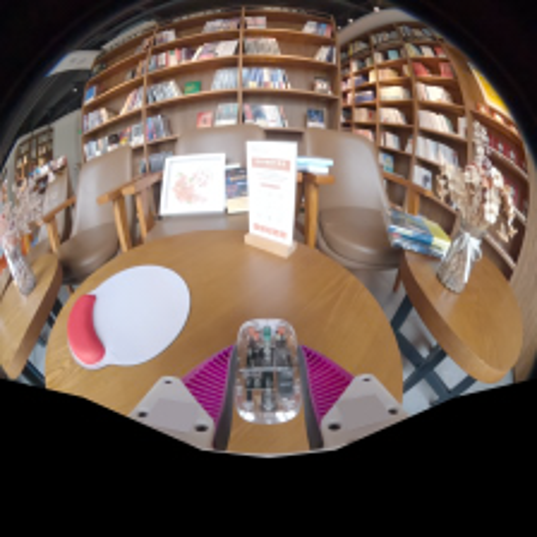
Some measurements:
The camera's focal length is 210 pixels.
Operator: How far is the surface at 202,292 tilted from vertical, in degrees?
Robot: 90
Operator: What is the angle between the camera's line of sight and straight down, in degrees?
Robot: 53
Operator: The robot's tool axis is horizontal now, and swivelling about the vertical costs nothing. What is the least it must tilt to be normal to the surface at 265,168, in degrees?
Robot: 1
